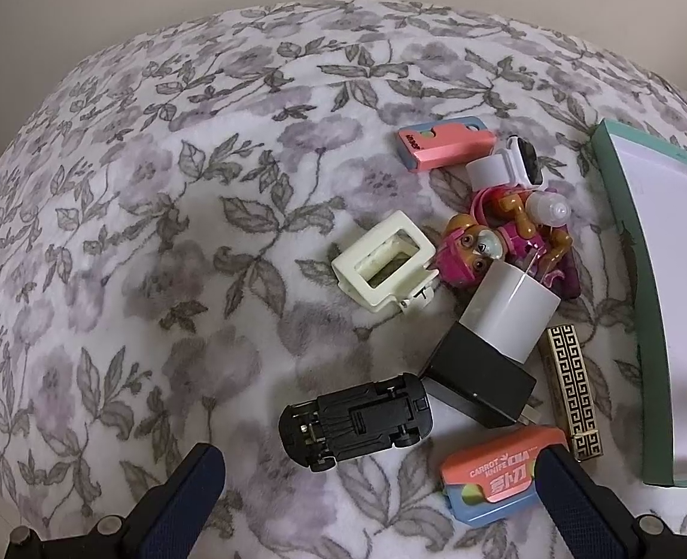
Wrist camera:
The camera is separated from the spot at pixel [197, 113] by 32.8 cm.
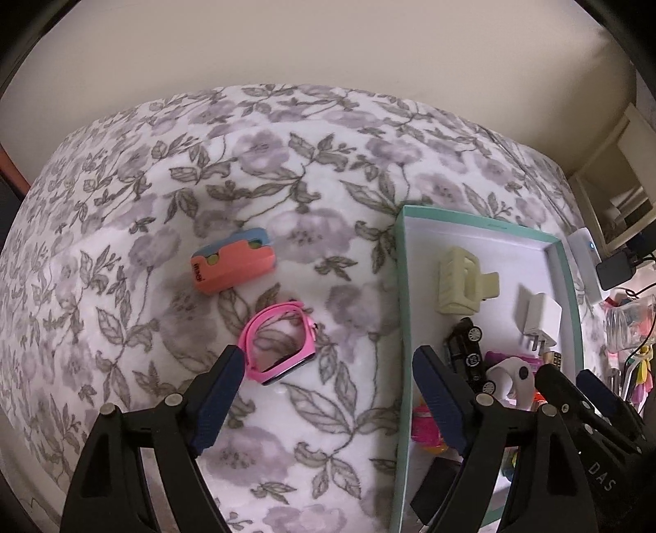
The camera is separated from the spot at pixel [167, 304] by 19.3 cm.
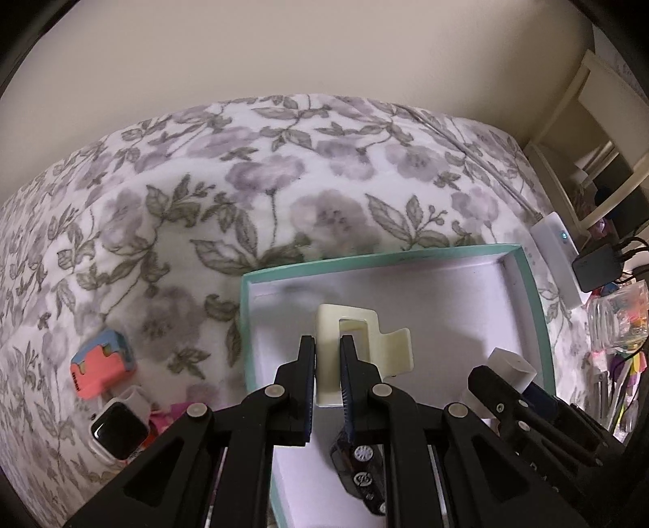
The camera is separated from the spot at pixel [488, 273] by 19.0 cm.
